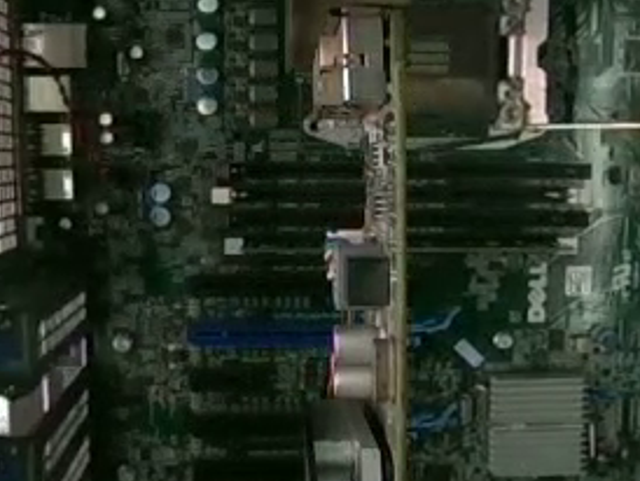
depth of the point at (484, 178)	393 millimeters.
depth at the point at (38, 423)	293 millimeters.
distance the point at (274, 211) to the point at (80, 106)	89 millimeters.
